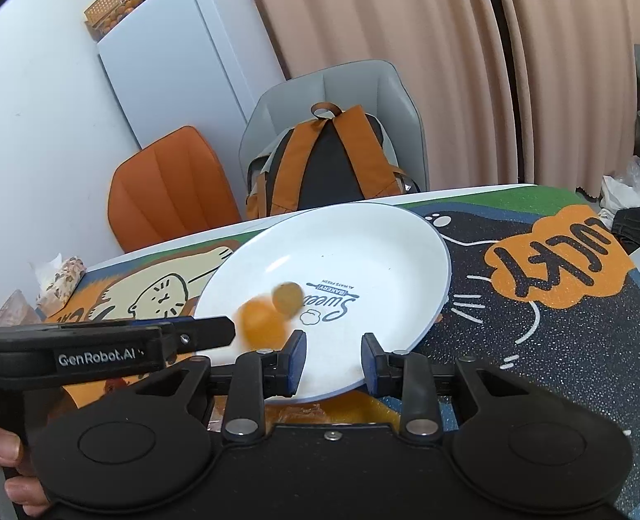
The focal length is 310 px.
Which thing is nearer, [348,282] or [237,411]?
[237,411]

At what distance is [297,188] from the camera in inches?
24.13

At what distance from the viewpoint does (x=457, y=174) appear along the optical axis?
53.10 inches

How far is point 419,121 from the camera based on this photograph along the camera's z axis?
55.8 cm

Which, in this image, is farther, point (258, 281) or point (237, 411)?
point (258, 281)

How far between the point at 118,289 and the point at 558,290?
585mm

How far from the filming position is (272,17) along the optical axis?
1.028 metres

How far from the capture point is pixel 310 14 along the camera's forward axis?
1.022m

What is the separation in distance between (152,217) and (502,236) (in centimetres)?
108.4

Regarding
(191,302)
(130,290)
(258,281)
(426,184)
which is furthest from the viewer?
(426,184)

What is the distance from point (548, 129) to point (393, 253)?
4.641 feet

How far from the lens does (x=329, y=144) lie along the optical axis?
0.615m

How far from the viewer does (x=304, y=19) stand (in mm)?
1039

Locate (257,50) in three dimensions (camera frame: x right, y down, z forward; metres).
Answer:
(-0.247, -0.804, 0.969)

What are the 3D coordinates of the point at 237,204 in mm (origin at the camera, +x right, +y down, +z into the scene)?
(-290, -195, 1042)

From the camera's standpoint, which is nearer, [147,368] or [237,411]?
[237,411]

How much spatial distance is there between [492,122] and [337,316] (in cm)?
134.3

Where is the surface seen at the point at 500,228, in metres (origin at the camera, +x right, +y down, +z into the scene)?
(0.173, -0.031, 0.258)

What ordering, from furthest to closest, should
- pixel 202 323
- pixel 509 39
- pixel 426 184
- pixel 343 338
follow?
pixel 509 39
pixel 426 184
pixel 343 338
pixel 202 323

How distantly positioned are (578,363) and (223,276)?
11.65 inches

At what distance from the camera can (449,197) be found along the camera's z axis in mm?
327

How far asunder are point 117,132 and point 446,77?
1.375 m

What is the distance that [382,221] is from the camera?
272 millimetres
